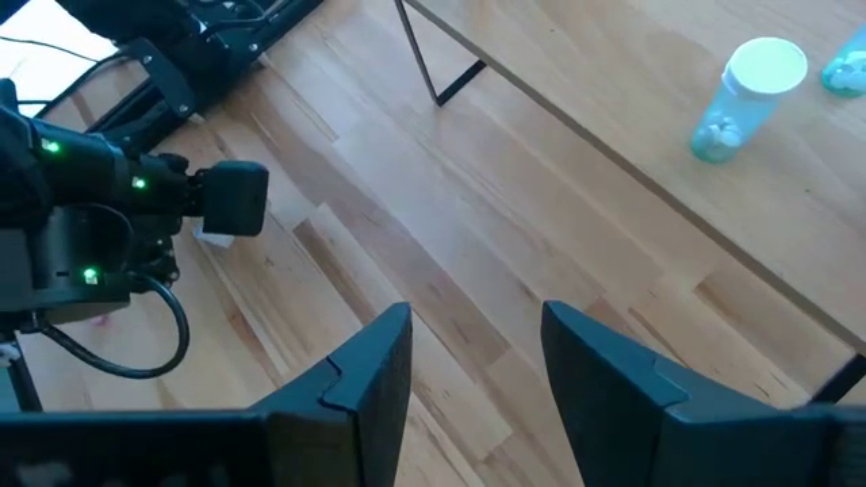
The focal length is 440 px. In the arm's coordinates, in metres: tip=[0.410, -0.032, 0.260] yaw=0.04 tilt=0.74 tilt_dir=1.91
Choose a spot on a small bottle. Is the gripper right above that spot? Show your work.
Small bottle: at (767, 65)
Where the gripper would land: (542, 374)
Offset right in the picture ≈ 0.105 m
Offset up in the picture ≈ 0.104 m
Picture right, in the arm's axes = (cos(yaw), sin(yaw)) = (cos(0.04), sin(0.04)) = (0.999, 0.040)
Picture up, in the arm's axes = (-sin(yaw), cos(yaw)) = (-0.040, 0.999)
Move = offset right × picture right + offset up × picture up = 0.105 × (0.999, 0.040) + 0.104 × (-0.040, 0.999) = (0.101, 0.108) m
Target = tip + move = (0.410, -0.032) + (0.101, 0.108) = (0.511, 0.076) m
Distance to move = √(0.101² + 0.108²) = 0.148 m
Lined up (within 0.02 m)? 0.148 ≥ 0.02, so no
